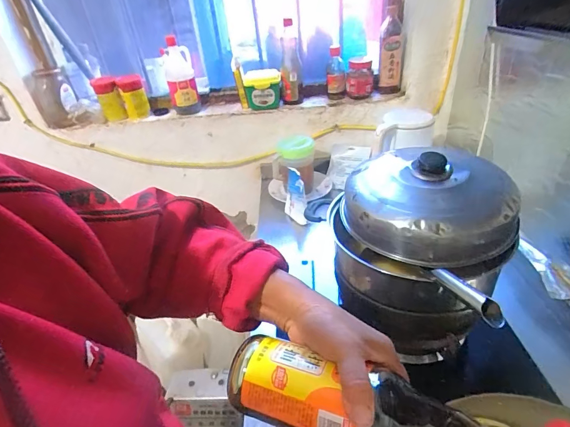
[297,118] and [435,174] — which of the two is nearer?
[435,174]

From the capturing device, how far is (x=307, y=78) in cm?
113.3

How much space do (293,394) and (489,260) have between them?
0.369 meters

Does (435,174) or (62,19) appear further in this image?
(62,19)

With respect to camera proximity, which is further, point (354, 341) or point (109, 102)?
point (109, 102)

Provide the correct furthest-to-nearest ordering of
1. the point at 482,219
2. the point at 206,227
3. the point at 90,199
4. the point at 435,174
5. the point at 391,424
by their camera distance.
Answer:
the point at 435,174, the point at 482,219, the point at 206,227, the point at 90,199, the point at 391,424

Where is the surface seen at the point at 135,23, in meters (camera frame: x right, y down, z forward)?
(-0.481, -0.614, 1.120)

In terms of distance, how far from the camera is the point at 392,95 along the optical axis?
3.650 ft

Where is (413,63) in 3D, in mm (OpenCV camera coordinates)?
(399, -465, 1078)

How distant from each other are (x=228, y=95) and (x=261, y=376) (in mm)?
999

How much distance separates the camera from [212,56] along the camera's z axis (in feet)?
3.639

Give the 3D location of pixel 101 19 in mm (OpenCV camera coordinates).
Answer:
(-601, -636, 1137)

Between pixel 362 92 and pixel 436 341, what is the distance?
2.654 feet

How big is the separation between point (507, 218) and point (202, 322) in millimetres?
1065

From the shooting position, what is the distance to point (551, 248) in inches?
28.05

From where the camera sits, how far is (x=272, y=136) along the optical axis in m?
1.091

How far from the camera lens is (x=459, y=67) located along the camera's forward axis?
1.024 meters

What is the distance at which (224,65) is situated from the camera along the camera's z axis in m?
1.119

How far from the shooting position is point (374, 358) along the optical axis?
284 millimetres

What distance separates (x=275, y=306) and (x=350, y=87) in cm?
92.6

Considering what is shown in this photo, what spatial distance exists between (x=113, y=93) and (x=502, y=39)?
1.046 metres

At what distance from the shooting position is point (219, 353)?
1.231 metres

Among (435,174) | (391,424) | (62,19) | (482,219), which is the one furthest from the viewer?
(62,19)
